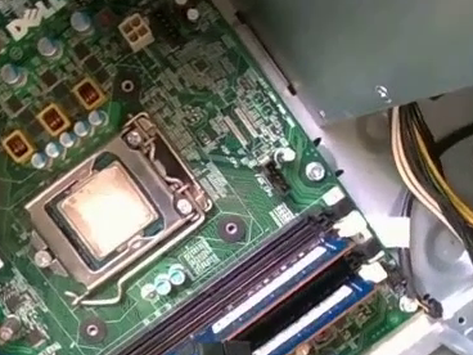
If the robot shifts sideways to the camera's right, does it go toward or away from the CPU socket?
away from
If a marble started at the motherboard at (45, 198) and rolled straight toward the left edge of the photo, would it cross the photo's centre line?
no
